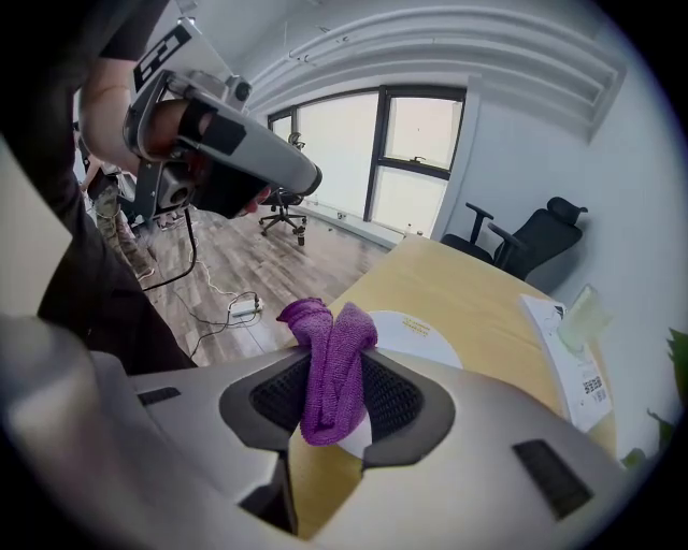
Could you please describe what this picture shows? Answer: A gripper holds a folded purple cloth above a yellowish tabletop, with another handheld device at the upper left and a room with a wood-look floor, windows and black chairs behind.
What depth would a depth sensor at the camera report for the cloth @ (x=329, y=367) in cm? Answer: 8
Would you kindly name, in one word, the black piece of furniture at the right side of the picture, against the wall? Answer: Chair
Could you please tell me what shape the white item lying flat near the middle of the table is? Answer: It is round.
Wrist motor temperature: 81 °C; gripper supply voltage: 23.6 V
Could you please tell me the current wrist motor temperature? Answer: The wrist motor temperature is 81 °C.
